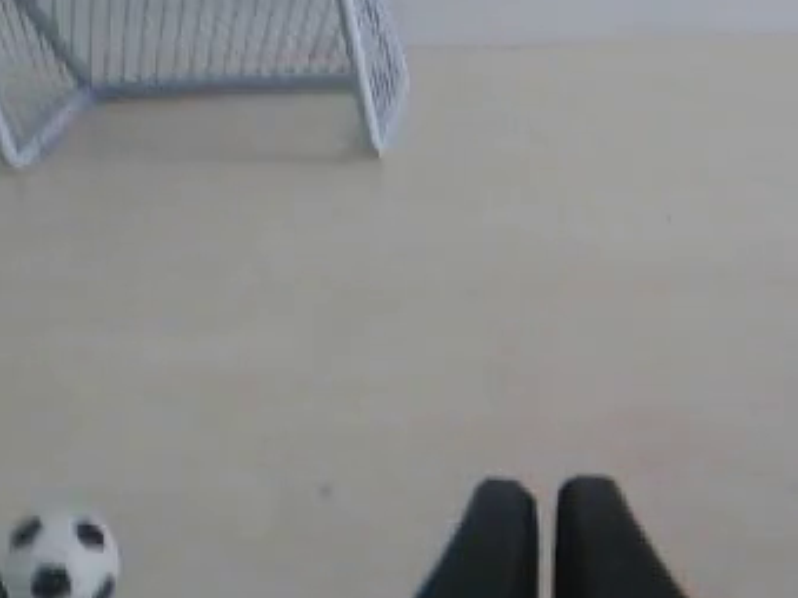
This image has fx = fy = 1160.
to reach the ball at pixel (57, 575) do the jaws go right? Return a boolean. False
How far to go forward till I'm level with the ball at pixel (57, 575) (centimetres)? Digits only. 18.7
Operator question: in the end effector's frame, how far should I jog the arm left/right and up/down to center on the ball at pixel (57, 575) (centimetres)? left 14.2, down 13.6
